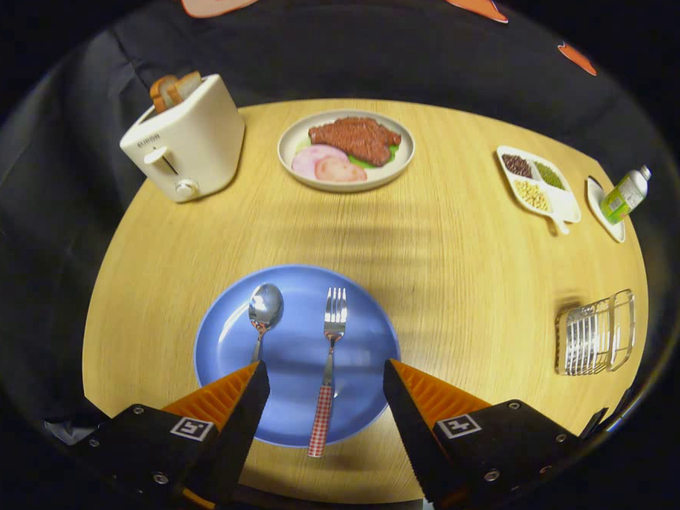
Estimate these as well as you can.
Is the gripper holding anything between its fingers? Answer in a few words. No, nothing is held.
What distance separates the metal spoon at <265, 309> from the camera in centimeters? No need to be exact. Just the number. 24
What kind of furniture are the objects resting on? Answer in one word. Table
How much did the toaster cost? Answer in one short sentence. I can't tell the toaster's price from the photo.
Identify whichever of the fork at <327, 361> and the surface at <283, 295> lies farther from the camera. surface at <283, 295>
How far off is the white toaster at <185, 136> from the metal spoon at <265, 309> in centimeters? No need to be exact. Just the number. 26
